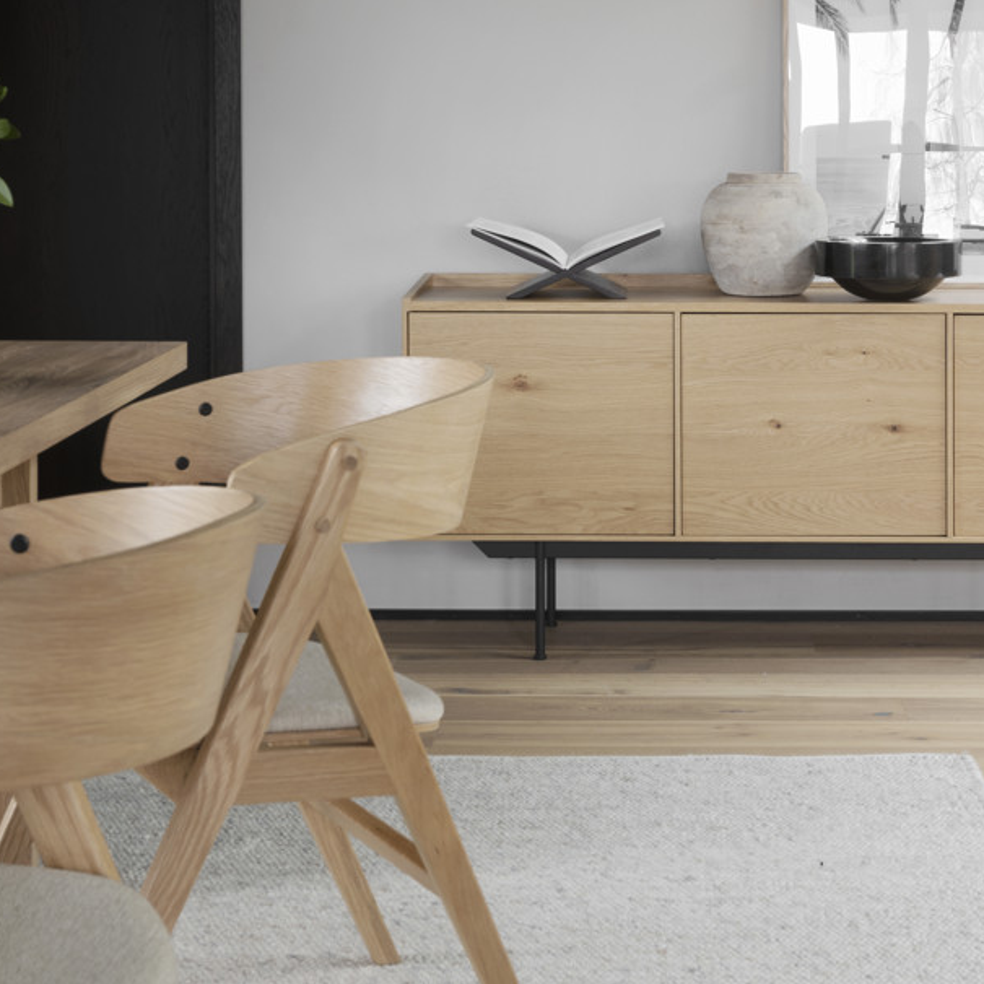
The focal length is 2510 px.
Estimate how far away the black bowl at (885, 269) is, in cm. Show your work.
Edges: (815, 268), (959, 268)
Real span: about 28.6 cm
Span in pixels = 959 - 815 = 144 px
Distance from the camera = focal length * real span / span in pixels = 2510 * 28.6 / 144 = 498.5 cm
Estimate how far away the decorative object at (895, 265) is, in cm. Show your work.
Edges: (815, 269), (959, 269)
Real span: about 28.5 cm
Span in pixels = 959 - 815 = 144 px
Distance from the camera = focal length * real span / span in pixels = 2510 * 28.5 / 144 = 496.8 cm
